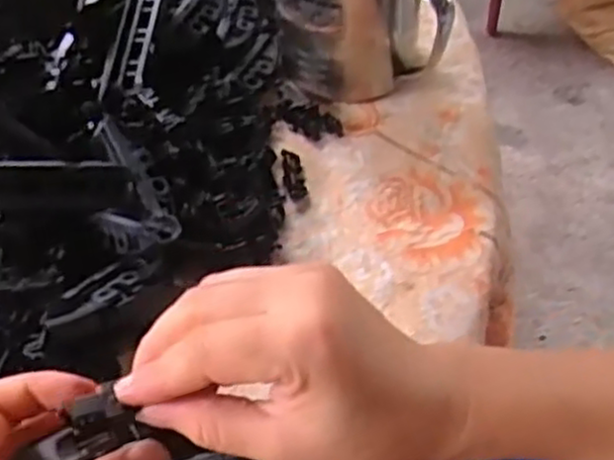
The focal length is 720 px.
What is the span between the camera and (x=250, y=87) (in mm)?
454

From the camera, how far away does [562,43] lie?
1.304m

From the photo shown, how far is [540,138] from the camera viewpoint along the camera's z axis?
1.283 meters

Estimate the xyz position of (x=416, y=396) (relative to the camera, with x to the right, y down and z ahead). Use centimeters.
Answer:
(3.9, 5.9, 25.1)

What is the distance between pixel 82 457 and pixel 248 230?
0.156m

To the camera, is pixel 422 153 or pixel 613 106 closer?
pixel 422 153

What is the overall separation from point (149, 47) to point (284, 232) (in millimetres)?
126

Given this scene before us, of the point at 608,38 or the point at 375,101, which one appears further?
the point at 608,38

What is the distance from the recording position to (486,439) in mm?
269

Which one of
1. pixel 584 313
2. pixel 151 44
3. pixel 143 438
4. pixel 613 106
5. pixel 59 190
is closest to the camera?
pixel 143 438

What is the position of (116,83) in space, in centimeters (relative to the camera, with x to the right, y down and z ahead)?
(-10.3, -7.9, 42.1)

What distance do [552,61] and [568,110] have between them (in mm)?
102

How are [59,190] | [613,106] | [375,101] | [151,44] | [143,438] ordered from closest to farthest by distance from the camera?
[143,438] → [59,190] → [151,44] → [375,101] → [613,106]

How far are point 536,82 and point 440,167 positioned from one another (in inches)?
38.14

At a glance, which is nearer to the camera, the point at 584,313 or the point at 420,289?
the point at 420,289

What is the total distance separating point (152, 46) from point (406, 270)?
18.7 centimetres

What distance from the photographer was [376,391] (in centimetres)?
24.5

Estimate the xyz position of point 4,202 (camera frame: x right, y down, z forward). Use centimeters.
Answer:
(-14.3, -1.2, 36.6)

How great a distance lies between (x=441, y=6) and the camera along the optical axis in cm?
40.3

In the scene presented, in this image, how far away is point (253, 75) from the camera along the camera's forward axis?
1.499ft

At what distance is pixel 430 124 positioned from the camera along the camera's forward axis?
0.450 meters

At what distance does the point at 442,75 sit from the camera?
0.474 m

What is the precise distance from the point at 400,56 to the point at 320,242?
0.441 feet
